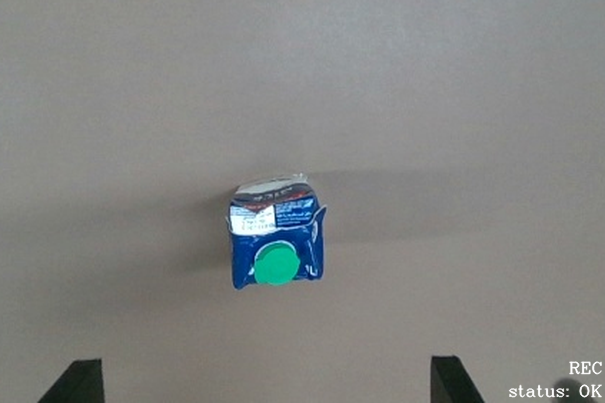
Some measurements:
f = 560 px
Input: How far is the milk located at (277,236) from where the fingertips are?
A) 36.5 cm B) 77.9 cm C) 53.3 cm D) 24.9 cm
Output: D)
